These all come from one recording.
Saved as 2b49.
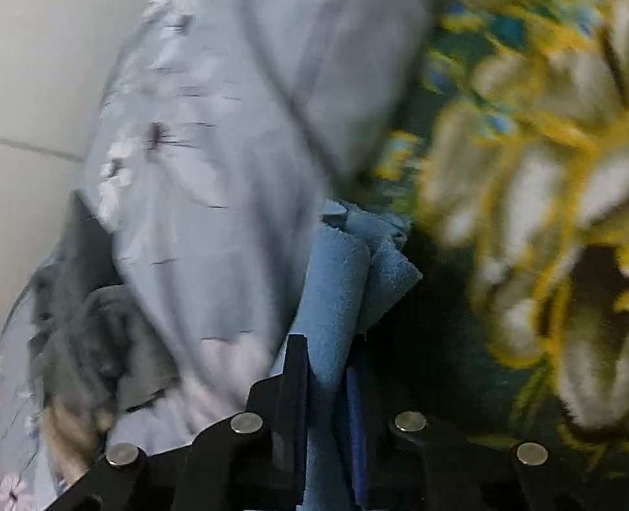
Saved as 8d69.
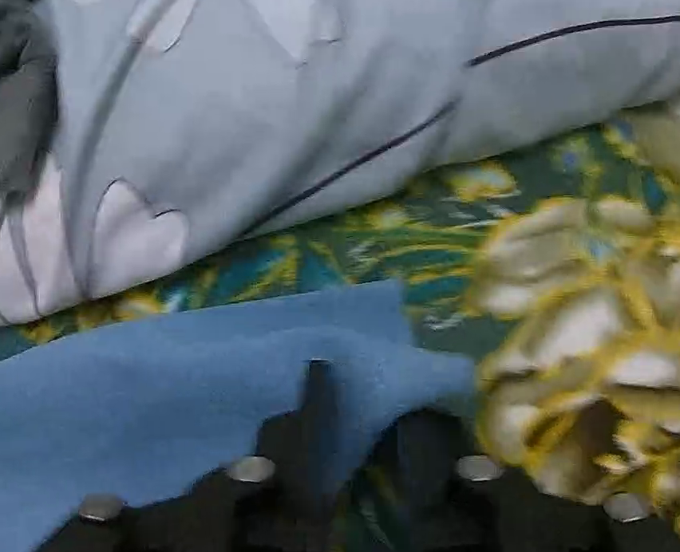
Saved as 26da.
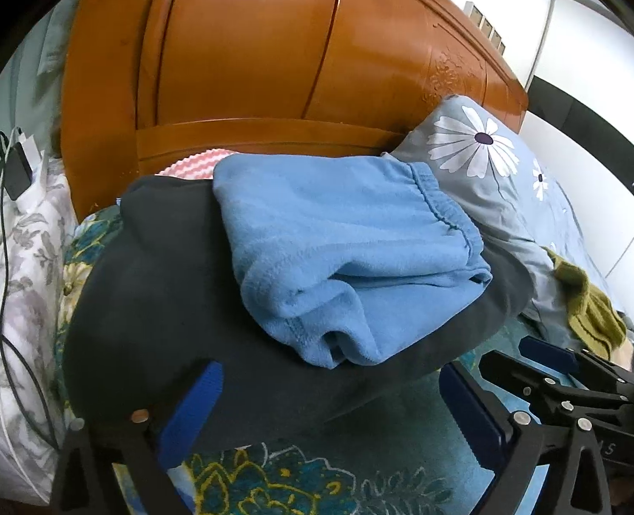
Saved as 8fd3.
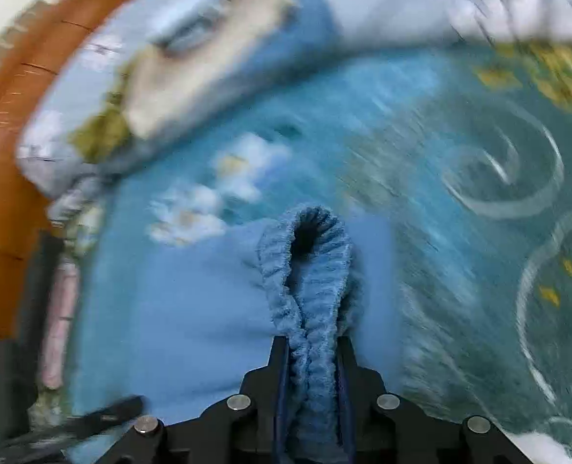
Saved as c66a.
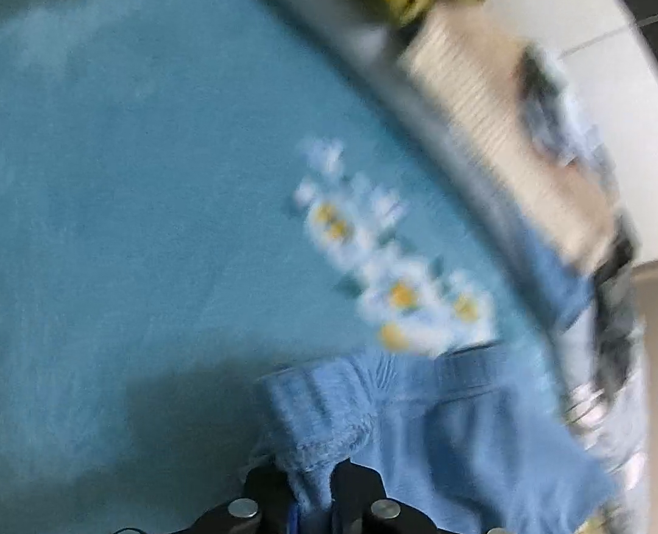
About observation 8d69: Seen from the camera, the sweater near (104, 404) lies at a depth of 14.3 cm.
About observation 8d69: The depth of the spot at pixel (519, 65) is 15.8 cm.
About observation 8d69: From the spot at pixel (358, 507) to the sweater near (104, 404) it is 8.9 cm.
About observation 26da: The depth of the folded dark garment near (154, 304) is 11.2 cm.
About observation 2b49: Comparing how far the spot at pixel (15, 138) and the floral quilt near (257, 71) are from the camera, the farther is the spot at pixel (15, 138).
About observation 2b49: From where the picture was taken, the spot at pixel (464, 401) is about 12.9 cm away.
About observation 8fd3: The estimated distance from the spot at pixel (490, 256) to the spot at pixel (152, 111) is 41.6 cm.
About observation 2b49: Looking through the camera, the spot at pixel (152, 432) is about 26.7 cm away.
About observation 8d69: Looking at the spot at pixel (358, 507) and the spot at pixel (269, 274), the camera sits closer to the spot at pixel (358, 507).
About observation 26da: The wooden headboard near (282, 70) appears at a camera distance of 34.3 cm.
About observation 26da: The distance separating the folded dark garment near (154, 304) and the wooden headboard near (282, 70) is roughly 40.2 cm.
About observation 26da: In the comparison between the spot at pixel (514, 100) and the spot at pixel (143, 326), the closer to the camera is the spot at pixel (143, 326).
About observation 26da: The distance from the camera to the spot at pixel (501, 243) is 37.3 cm.
